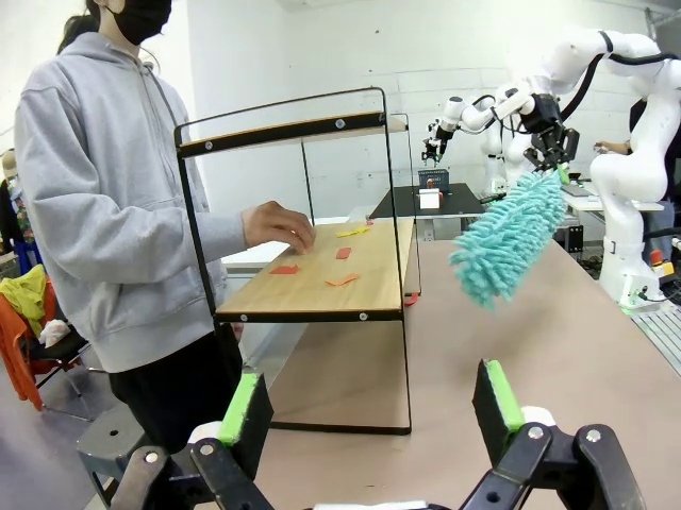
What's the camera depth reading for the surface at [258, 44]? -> Maybe 8.1 ft.
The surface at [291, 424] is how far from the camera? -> It's 1.4 ft away.
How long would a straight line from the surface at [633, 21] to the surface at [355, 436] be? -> ~13.9 ft
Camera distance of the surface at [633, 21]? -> Roughly 7.8 ft.
